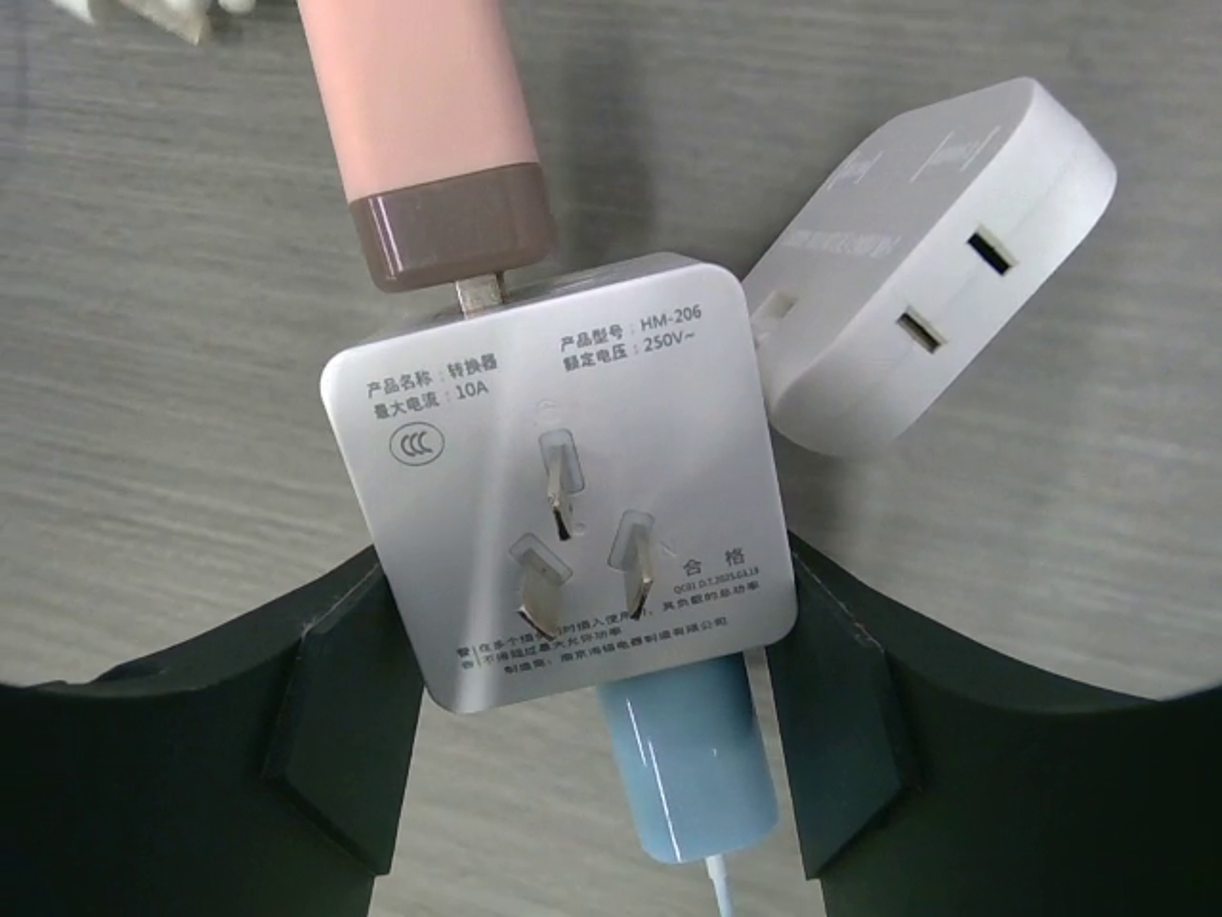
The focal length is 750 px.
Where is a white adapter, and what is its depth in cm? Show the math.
Position in the image: (936, 230)
Endpoints: (769, 409), (1056, 102)
Size in the image = sqrt((1056 - 769)^2 + (409 - 102)^2) = 420 px
True size ≈ 5.4 cm
Distance from the camera = focal length * true size / size in the image = 750 * 5.4 / 420 = 9.6 cm
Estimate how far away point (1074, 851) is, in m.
0.05
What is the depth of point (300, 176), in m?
0.18
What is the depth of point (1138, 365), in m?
0.15
